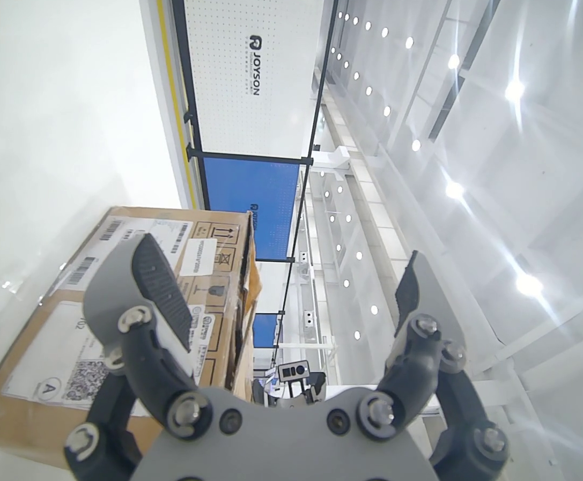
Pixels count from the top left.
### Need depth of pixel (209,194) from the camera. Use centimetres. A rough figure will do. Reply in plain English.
In camera coordinates, pixel (209,194) has a depth of 269 cm.

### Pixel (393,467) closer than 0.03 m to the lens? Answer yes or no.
No.

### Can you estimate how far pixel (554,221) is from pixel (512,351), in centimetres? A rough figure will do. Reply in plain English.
From pixel (512,351) to pixel (554,221) it is 207 cm.

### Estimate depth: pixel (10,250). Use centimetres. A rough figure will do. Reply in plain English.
The camera is separated from pixel (10,250) by 17 cm.

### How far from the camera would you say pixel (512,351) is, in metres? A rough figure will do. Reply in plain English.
Along the camera's viewing axis, pixel (512,351) is 3.86 m out.

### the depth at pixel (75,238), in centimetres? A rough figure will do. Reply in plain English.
Relative to the camera, pixel (75,238) sits at a depth of 24 cm.

